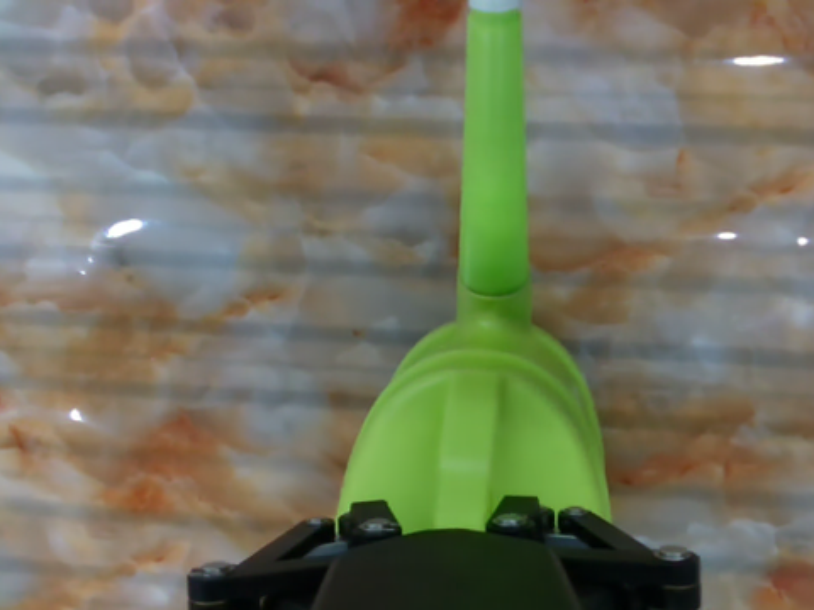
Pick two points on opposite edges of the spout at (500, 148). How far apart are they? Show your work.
True size ≈ 2.6 cm
Edge pixels: (463, 148), (524, 148)
Apparent size = 524 - 463 = 61 px
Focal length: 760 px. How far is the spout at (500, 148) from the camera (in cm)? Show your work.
Distance from the camera = focal length * true size / apparent size = 760 * 2.6 / 61 = 32.4 cm
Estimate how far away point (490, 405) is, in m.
0.285
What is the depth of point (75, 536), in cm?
48.4
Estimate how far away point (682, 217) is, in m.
0.420
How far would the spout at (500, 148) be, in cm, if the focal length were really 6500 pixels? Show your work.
Distance from the camera = focal length * true size / apparent size = 6500 * 2.6 / 61 = 277.0 cm
